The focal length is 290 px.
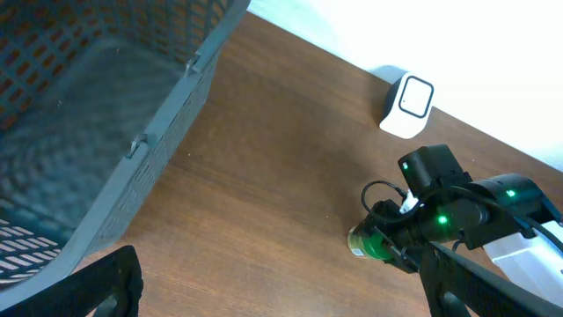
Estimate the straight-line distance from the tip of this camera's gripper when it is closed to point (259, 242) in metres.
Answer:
0.456

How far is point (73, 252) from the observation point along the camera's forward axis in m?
0.219

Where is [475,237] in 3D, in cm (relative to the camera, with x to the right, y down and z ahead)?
(21.8, 8.8, 32.0)

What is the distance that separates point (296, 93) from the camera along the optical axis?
0.657m

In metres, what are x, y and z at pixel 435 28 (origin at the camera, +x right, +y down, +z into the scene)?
(0.316, -0.270, 0.585)

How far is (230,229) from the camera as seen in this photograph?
0.526m

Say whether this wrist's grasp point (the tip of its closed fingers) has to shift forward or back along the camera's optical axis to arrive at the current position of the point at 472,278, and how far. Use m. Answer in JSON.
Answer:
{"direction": "back", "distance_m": 0.024}

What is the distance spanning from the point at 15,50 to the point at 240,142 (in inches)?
14.50

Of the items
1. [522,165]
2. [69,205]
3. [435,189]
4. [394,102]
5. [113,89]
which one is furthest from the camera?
[522,165]

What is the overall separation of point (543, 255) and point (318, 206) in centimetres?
36.0

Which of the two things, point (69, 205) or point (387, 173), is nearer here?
point (69, 205)

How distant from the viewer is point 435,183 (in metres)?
0.372

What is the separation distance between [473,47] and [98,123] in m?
0.753

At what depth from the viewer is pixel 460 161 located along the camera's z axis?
2.384ft

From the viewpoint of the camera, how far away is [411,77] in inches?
25.49

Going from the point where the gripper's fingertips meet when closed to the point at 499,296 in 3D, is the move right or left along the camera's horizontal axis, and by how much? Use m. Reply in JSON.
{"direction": "right", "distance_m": 0.050}

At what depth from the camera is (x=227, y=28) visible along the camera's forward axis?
0.316 metres

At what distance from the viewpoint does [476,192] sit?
32.9 cm

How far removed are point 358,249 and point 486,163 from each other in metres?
0.483

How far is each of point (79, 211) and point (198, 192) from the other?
0.188 m

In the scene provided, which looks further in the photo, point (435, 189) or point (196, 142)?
point (196, 142)

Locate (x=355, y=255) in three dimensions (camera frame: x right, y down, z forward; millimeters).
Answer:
(146, 193, 573)

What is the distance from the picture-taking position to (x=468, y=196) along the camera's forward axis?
0.322 meters

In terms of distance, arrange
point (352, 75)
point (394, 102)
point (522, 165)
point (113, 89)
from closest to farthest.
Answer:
point (113, 89) → point (394, 102) → point (352, 75) → point (522, 165)

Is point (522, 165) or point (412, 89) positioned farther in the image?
point (522, 165)

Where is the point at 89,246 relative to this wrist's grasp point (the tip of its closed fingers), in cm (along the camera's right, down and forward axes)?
(-15.5, 3.7, 13.3)

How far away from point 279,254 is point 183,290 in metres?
0.175
